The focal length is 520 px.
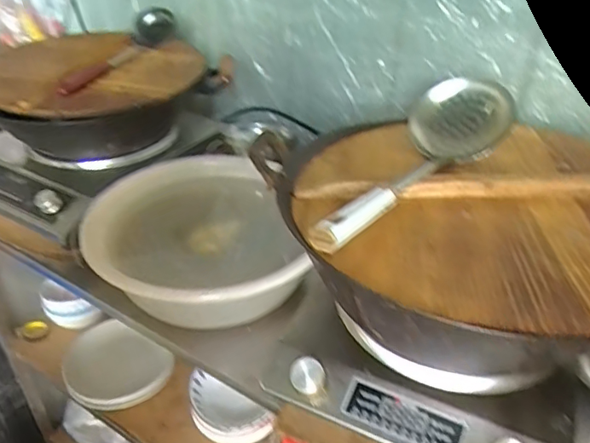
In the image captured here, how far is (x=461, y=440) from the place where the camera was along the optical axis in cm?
53.2

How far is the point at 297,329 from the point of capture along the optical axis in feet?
2.226

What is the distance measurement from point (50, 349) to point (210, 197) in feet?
2.028

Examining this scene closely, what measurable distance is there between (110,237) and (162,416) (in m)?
0.473

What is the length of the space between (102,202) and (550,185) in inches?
23.42

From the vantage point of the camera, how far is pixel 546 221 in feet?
1.707

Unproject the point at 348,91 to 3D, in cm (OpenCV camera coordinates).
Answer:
(9.2, -22.4, 89.5)

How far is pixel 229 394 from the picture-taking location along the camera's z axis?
3.269ft

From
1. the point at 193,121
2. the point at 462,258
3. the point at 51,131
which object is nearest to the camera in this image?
the point at 462,258

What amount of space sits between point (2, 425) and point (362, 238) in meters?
1.389

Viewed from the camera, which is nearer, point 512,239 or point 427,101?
point 512,239

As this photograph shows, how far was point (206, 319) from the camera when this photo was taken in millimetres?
695

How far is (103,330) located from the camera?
45.64 inches

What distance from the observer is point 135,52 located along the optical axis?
821 millimetres

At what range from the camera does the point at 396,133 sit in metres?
0.695

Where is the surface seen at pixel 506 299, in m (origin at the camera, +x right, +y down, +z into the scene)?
(0.177, 0.065, 0.435)

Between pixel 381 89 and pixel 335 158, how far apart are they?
0.892ft

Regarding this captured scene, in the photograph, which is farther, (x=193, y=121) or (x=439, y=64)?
(x=193, y=121)

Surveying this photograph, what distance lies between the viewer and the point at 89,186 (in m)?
0.944

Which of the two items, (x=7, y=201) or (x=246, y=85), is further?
(x=246, y=85)

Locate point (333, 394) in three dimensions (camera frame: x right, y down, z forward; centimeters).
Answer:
(4.4, 19.4, 58.4)

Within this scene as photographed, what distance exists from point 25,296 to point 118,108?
58.7 cm

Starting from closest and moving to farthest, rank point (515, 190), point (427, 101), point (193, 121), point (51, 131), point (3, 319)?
point (515, 190), point (427, 101), point (51, 131), point (193, 121), point (3, 319)
